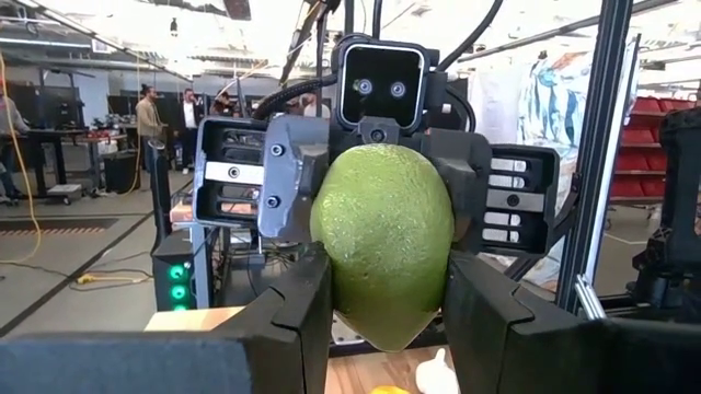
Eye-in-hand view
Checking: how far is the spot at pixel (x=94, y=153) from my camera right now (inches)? The estimated depth of the spot at pixel (x=94, y=153) from the camera is 194in.
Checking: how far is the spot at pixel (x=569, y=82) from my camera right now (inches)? The estimated depth of the spot at pixel (x=569, y=82) from the camera is 94in.
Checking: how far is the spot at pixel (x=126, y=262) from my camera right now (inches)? The estimated depth of the spot at pixel (x=126, y=262) from the camera is 116in.
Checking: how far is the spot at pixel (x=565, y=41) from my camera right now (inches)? The estimated depth of the spot at pixel (x=565, y=41) from the camera is 153in.
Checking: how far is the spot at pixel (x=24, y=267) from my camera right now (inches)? The estimated depth of the spot at pixel (x=24, y=267) from the camera is 109in.
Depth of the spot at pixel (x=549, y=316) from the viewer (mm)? The distance between the lens and the spot at pixel (x=549, y=316) is 62mm.
